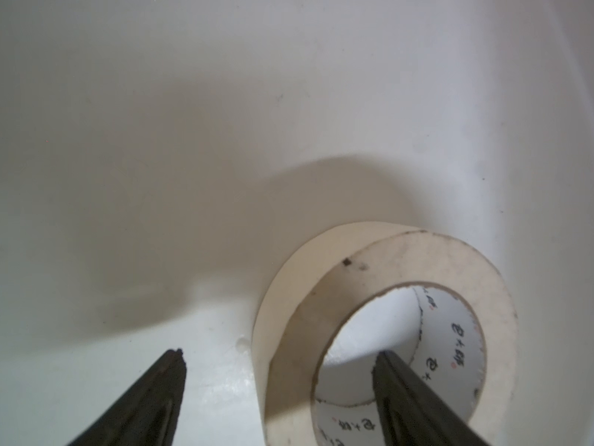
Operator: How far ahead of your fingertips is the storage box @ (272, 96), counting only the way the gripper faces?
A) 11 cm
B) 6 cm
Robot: B) 6 cm
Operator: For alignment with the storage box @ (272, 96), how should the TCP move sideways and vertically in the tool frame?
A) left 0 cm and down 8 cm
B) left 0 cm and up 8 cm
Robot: B) left 0 cm and up 8 cm
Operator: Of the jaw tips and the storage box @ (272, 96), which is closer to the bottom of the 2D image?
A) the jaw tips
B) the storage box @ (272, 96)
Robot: A) the jaw tips
